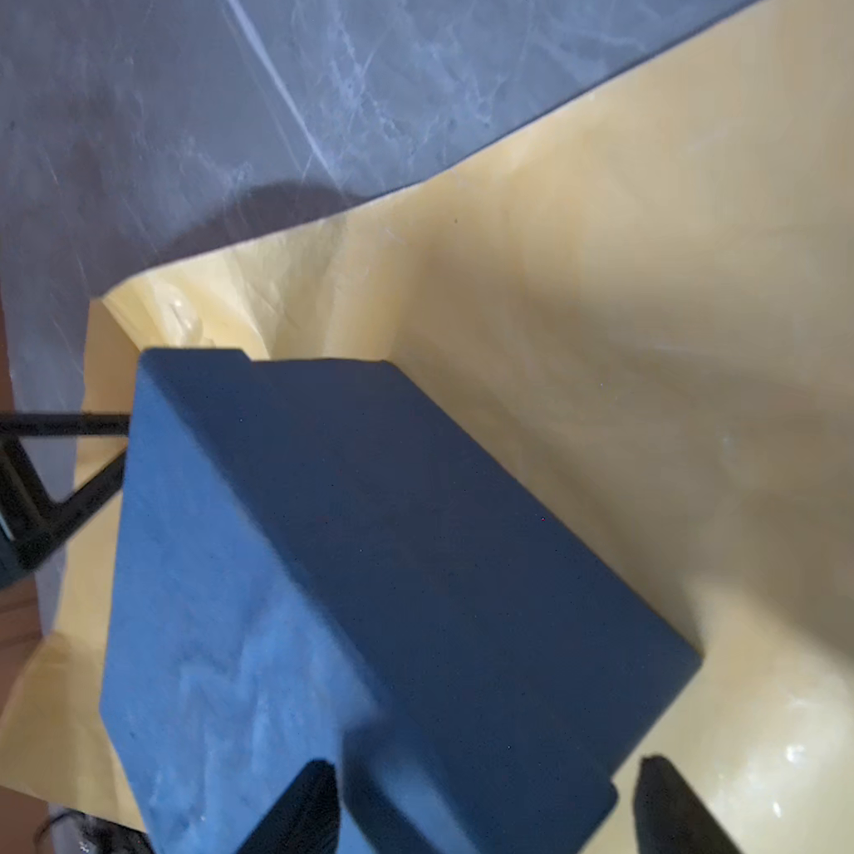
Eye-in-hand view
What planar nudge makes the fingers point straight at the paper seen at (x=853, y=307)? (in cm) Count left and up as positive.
(-7.0, 6.5)
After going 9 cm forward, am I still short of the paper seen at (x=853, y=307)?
no
